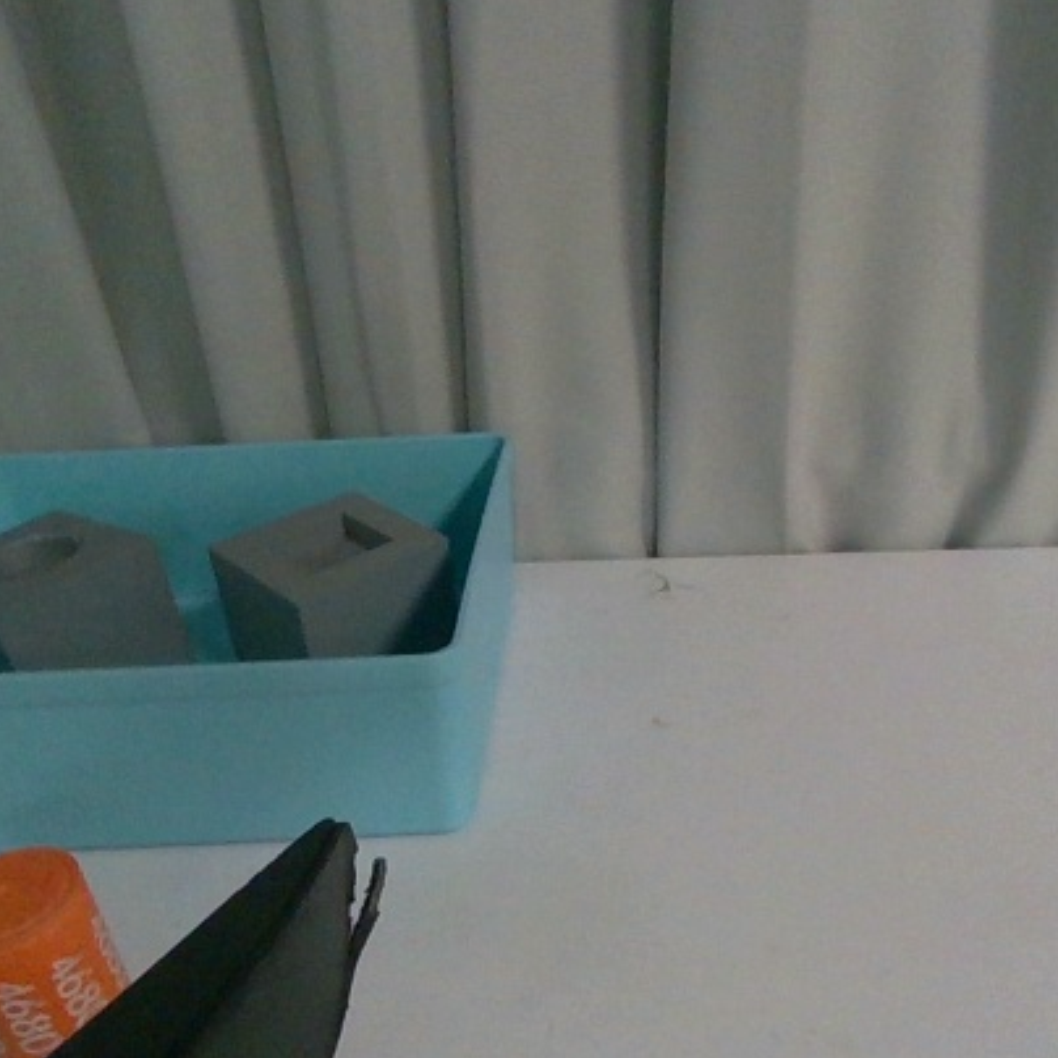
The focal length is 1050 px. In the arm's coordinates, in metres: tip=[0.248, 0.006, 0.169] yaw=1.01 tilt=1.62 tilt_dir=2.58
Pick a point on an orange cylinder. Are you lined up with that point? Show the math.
Orange cylinder: pixel (19, 959)
Where the gripper would land if lowered straight down: below the picture
Gap right in the picture ≈ -0.214 m
Gap up in the picture ≈ 0.158 m
Picture right, in the arm's axes = (cos(yaw), sin(yaw)) = (cos(1.01), sin(1.01)) = (0.532, 0.847)
Picture up, in the arm's axes = (-sin(yaw), cos(yaw)) = (-0.847, 0.532)
Move = gap right × picture right + gap up × picture up = -0.214 × (0.532, 0.847) + 0.158 × (-0.847, 0.532) = (-0.248, -0.097) m
New position = tip + move = (0.248, 0.006) + (-0.248, -0.097) = (0.000, -0.091) m
Distance to move = √((-0.248)² + (-0.097)²) = 0.266 m
Lined up (within 0.02 m)? 0.266 ≥ 0.02, so no
